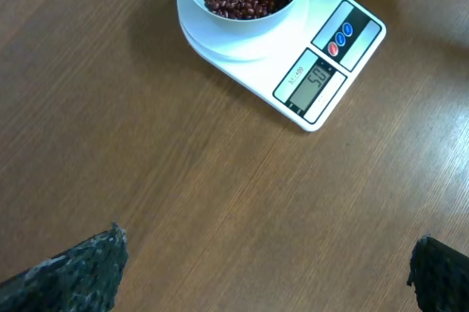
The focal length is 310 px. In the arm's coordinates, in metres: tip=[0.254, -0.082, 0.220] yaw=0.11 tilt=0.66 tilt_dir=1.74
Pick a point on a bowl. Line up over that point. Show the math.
Bowl: pixel (259, 27)
Spot straight below the gripper: (282, 219)
Error right in the picture ≈ -0.022 m
Error up in the picture ≈ 0.180 m
Picture right, in the arm's axes = (cos(yaw), sin(yaw)) = (cos(0.11), sin(0.11)) = (0.994, 0.110)
Picture up, in the arm's axes = (-sin(yaw), cos(yaw)) = (-0.110, 0.994)
Move = error right × picture right + error up × picture up = -0.022 × (0.994, 0.110) + 0.180 × (-0.110, 0.994) = (-0.042, 0.176) m
New position = tip + move = (0.254, -0.082) + (-0.042, 0.176) = (0.212, 0.094) m
Distance to move = √((-0.042)² + 0.176²) = 0.181 m
Lined up already (within 0.02 m)? 0.181 ≥ 0.02, so no
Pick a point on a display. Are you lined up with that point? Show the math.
Display: pixel (316, 79)
Spot straight below the gripper: (282, 219)
Error right in the picture ≈ 0.035 m
Error up in the picture ≈ 0.147 m
Picture right, in the arm's axes = (cos(yaw), sin(yaw)) = (cos(0.11), sin(0.11)) = (0.994, 0.110)
Picture up, in the arm's axes = (-sin(yaw), cos(yaw)) = (-0.110, 0.994)
Move = error right × picture right + error up × picture up = 0.035 × (0.994, 0.110) + 0.147 × (-0.110, 0.994) = (0.019, 0.150) m
New position = tip + move = (0.254, -0.082) + (0.019, 0.150) = (0.273, 0.068) m
Distance to move = √(0.019² + 0.150²) = 0.151 m
Lined up (within 0.02 m)? 0.151 ≥ 0.02, so no
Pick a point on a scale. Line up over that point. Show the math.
Scale: pixel (297, 62)
Spot straight below the gripper: (282, 219)
Error right in the picture ≈ 0.015 m
Error up in the picture ≈ 0.165 m
Picture right, in the arm's axes = (cos(yaw), sin(yaw)) = (cos(0.11), sin(0.11)) = (0.994, 0.110)
Picture up, in the arm's axes = (-sin(yaw), cos(yaw)) = (-0.110, 0.994)
Move = error right × picture right + error up × picture up = 0.015 × (0.994, 0.110) + 0.165 × (-0.110, 0.994) = (-0.003, 0.166) m
New position = tip + move = (0.254, -0.082) + (-0.003, 0.166) = (0.251, 0.084) m
Distance to move = √((-0.003)² + 0.166²) = 0.166 m
Lined up already (within 0.02 m)? 0.166 ≥ 0.02, so no
